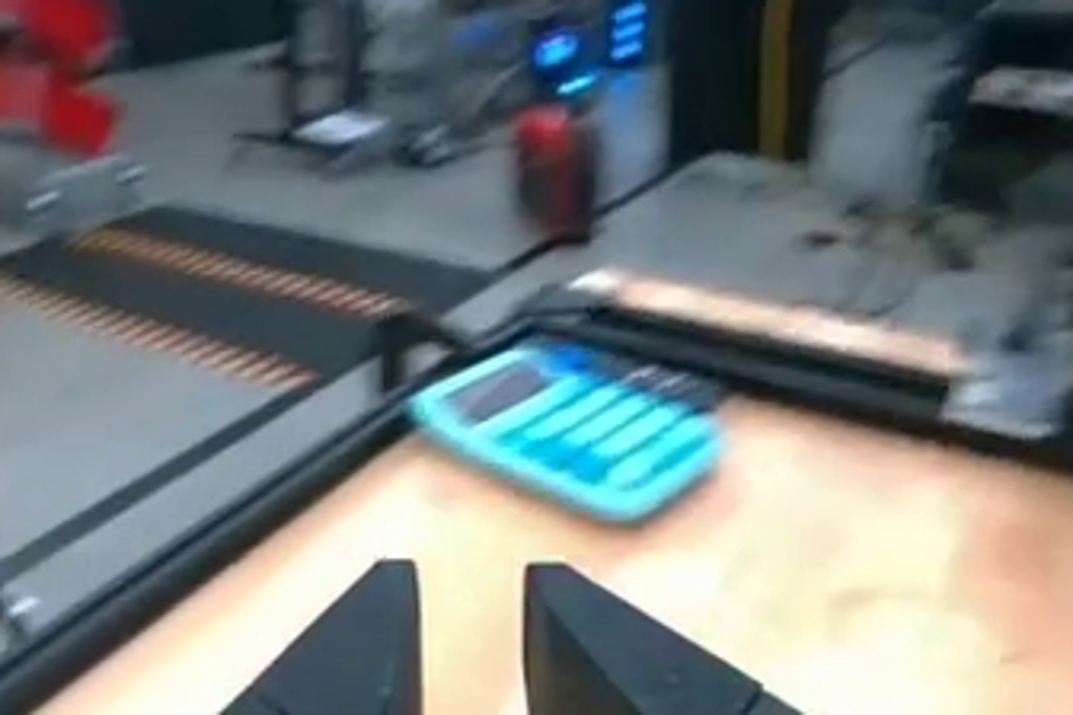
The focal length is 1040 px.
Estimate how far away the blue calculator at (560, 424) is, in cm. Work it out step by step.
Actual size ≈ 17.4 cm
Endpoints: (423, 389), (716, 464)
Size in pixels = √((716 − 423)² + (464 − 389)²) = 302 px
Distance from the camera = focal length × actual size ÷ size in pixels = 1040 × 17.4 ÷ 302 = 59.9 cm
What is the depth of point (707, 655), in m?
0.081
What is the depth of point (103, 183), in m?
3.940
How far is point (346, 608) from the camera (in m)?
0.091
